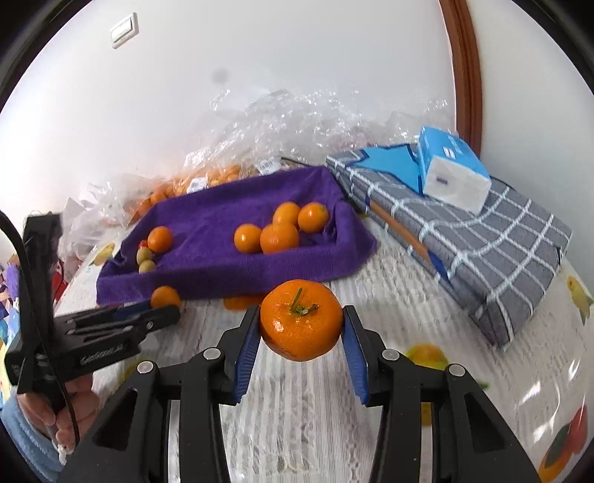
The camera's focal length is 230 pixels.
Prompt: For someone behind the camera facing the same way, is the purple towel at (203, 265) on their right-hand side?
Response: no

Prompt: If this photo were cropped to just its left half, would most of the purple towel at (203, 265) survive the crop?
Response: yes

